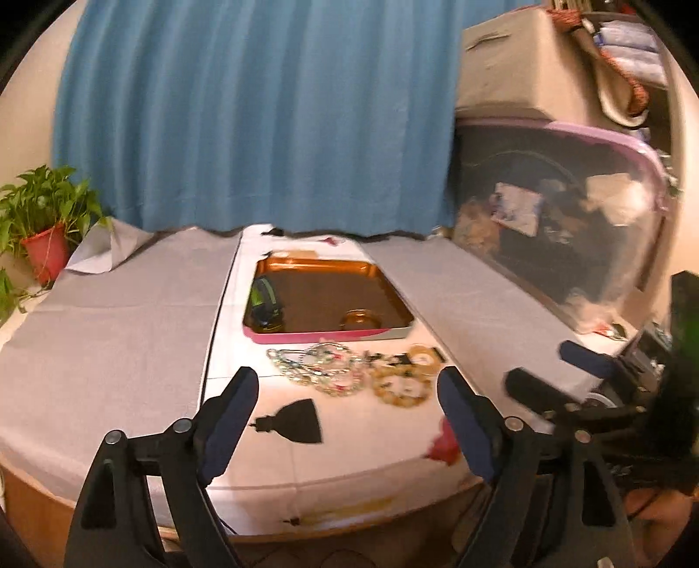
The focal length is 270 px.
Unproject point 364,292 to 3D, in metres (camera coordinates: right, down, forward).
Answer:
(0.031, -0.008, 0.495)

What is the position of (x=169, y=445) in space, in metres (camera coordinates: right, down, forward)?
(-0.053, 0.044, 0.058)

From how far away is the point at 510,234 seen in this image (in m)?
0.61

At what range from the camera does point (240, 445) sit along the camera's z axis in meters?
0.21

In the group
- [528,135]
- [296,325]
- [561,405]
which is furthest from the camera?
[528,135]

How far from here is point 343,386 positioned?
292mm

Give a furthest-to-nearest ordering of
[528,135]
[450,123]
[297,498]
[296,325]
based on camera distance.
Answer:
[450,123]
[528,135]
[296,325]
[297,498]

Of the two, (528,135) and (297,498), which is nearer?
(297,498)

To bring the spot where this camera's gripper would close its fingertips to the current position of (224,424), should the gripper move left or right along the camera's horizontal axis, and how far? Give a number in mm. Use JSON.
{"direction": "left", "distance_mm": 40}

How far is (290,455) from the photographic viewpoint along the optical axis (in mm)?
209

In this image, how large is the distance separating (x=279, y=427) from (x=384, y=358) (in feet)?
0.53

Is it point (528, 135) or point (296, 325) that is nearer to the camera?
point (296, 325)

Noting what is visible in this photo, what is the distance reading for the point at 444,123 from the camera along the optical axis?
24.68 inches

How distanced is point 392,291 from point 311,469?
0.34m

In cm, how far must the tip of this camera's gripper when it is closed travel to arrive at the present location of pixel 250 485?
15.4

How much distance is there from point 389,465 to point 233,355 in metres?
0.22

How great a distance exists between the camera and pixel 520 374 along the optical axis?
0.415ft

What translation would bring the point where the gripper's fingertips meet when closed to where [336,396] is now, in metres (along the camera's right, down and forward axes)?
(-0.012, 0.073, 0.147)

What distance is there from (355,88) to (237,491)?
0.80 meters

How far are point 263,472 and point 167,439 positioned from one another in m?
0.17

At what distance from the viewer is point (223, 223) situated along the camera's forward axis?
656 millimetres

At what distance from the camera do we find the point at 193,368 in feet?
0.92

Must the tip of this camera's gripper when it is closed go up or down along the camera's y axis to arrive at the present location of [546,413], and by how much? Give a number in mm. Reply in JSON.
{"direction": "down", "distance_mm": 25}

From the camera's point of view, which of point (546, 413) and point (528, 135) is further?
point (528, 135)

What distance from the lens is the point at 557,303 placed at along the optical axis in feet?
1.61

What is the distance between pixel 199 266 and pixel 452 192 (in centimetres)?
79.6

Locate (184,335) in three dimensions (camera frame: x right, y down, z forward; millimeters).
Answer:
(-230, 54, 328)
